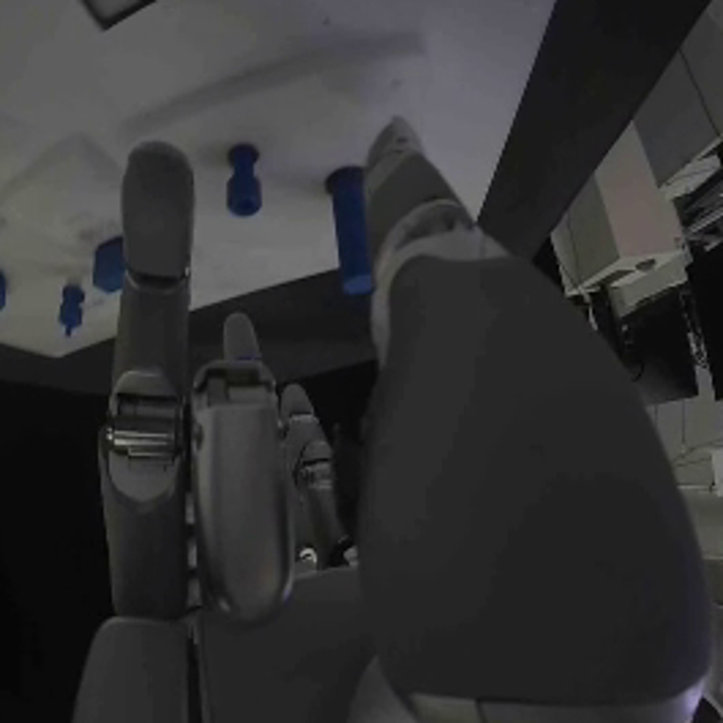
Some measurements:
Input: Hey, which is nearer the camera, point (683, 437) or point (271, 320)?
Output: point (271, 320)
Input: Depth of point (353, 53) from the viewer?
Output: 104 millimetres
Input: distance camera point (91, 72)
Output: 83 millimetres
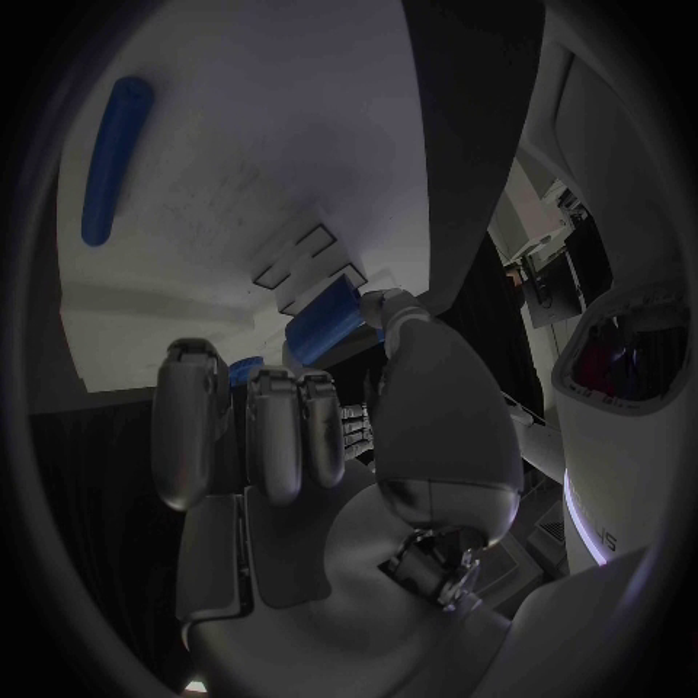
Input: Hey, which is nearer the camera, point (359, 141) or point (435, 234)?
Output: point (359, 141)
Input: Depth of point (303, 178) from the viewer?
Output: 79 millimetres
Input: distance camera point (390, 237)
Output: 149 millimetres
